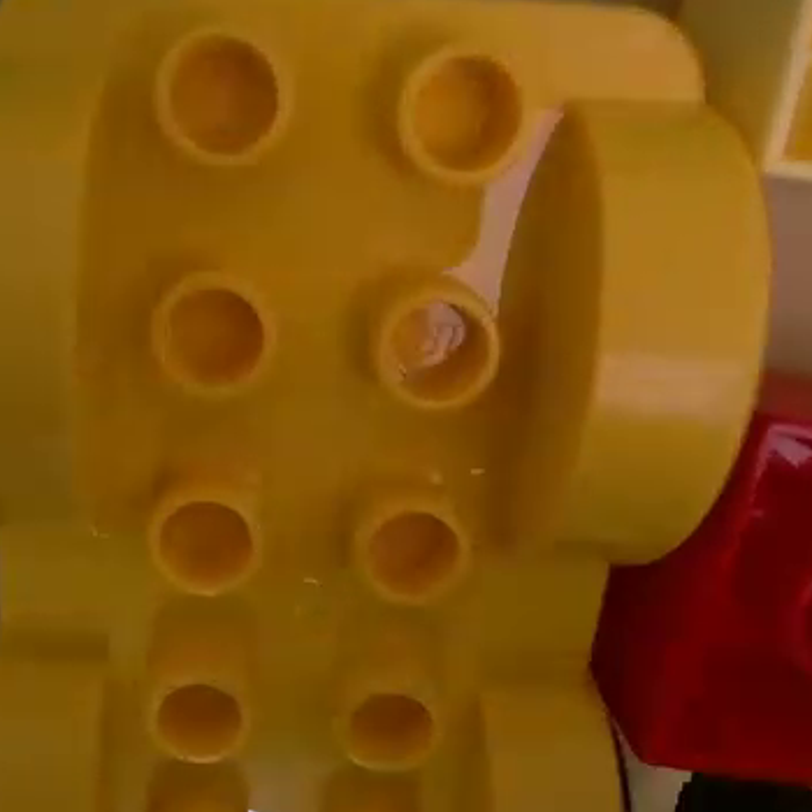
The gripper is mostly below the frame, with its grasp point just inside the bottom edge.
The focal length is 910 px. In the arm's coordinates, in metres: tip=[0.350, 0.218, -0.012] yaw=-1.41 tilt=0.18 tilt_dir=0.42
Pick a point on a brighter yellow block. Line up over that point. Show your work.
Brighter yellow block: pixel (312, 502)
Where the gripper would land: (282, 794)
Gap right in the picture ≈ 0.003 m
Gap up in the picture ≈ 0.036 m
Picture right, in the arm's axes = (cos(yaw), sin(yaw)) = (cos(-1.41), sin(-1.41)) = (0.160, -0.987)
Picture up, in the arm's axes = (-sin(yaw), cos(yaw)) = (0.987, 0.160)
Move = gap right × picture right + gap up × picture up = 0.003 × (0.160, -0.987) + 0.036 × (0.987, 0.160) = (0.036, 0.003) m
New position = tip + move = (0.350, 0.218) + (0.036, 0.003) = (0.386, 0.221) m
Distance to move = √(0.036² + 0.003²) = 0.036 m
Already lined up (within 0.02 m)? 0.036 ≥ 0.02, so no
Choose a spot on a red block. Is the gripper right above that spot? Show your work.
Red block: pixel (810, 643)
Where the gripper would land: (282, 794)
Gap right in the picture ≈ 0.045 m
Gap up in the picture ≈ 0.023 m
Picture right, in the arm's axes = (cos(yaw), sin(yaw)) = (cos(-1.41), sin(-1.41)) = (0.160, -0.987)
Picture up, in the arm's axes = (-sin(yaw), cos(yaw)) = (0.987, 0.160)
Move = gap right × picture right + gap up × picture up = 0.045 × (0.160, -0.987) + 0.023 × (0.987, 0.160) = (0.030, -0.041) m
New position = tip + move = (0.350, 0.218) + (0.030, -0.041) = (0.380, 0.177) m
Distance to move = √(0.030² + (-0.041)²) = 0.051 m
Lined up (within 0.02 m)? 0.051 ≥ 0.02, so no
